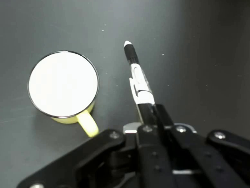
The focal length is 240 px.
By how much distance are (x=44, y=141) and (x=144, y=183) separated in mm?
320

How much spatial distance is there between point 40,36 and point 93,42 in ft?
0.31

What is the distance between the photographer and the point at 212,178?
0.09 meters

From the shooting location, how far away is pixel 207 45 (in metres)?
0.45

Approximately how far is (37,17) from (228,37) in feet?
1.19

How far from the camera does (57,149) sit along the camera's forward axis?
1.206ft

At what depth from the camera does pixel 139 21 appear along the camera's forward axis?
0.45 metres

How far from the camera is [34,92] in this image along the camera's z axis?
0.30 meters

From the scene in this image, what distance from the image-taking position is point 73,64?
319mm

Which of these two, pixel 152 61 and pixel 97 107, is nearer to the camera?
pixel 97 107

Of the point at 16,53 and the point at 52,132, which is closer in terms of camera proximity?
the point at 52,132

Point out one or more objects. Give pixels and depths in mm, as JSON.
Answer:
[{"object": "pen", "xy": [139, 77], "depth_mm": 188}]

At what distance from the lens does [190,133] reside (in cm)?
12.8

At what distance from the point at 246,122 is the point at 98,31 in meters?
0.31

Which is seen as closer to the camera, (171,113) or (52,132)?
(52,132)

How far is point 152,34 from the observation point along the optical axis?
0.44 meters

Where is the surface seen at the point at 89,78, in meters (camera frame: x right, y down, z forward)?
(-0.048, -0.021, 0.318)

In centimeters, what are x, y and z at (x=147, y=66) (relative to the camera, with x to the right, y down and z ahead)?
(4.0, -5.0, 42.6)
